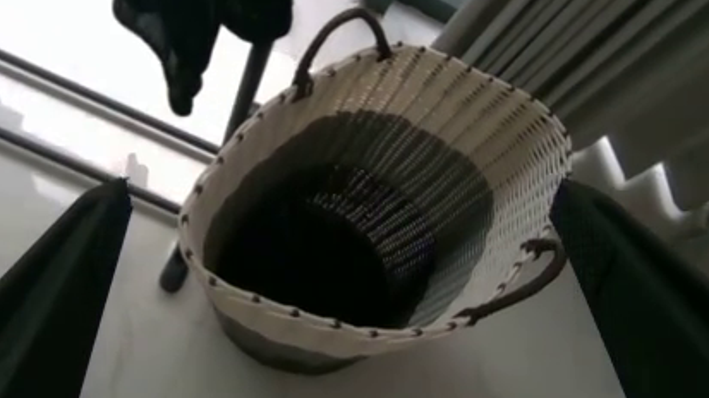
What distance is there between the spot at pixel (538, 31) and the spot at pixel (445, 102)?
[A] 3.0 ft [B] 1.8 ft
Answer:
B
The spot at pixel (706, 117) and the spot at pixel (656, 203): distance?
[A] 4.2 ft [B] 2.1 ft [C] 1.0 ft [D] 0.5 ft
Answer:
C
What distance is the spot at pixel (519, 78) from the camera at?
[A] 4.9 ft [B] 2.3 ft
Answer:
A
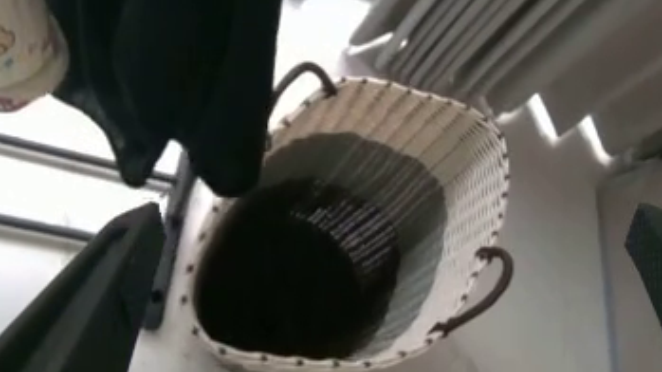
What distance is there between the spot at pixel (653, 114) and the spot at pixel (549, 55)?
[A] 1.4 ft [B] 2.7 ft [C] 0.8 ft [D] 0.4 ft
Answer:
A
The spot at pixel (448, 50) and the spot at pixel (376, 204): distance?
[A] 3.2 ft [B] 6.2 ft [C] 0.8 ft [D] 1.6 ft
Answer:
D
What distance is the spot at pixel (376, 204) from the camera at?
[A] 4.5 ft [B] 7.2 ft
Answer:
A
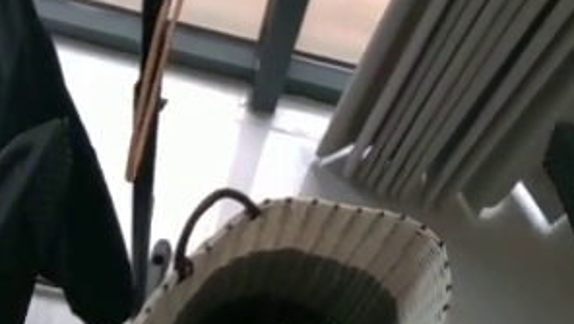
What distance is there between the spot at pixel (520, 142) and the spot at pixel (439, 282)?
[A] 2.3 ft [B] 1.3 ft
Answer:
A
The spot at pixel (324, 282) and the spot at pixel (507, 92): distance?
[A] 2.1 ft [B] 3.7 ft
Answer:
A
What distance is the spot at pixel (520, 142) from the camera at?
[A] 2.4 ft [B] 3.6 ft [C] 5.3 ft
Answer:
C
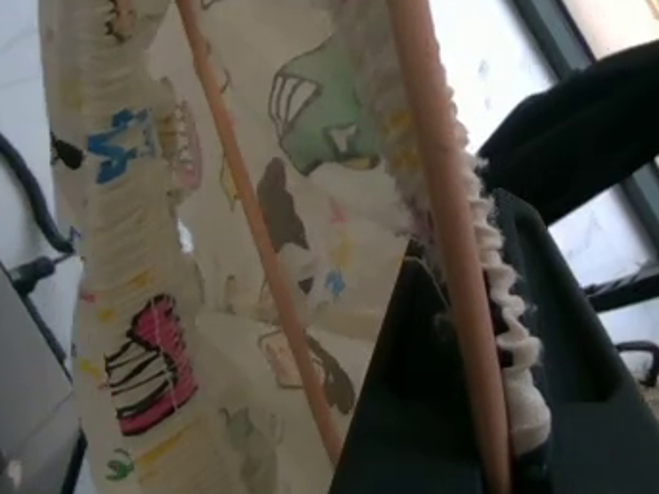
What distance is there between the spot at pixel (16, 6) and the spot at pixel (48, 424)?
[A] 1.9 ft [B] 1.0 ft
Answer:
A
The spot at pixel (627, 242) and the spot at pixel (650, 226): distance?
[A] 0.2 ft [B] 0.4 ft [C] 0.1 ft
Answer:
A
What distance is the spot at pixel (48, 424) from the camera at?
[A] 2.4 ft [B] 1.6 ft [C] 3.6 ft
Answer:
A
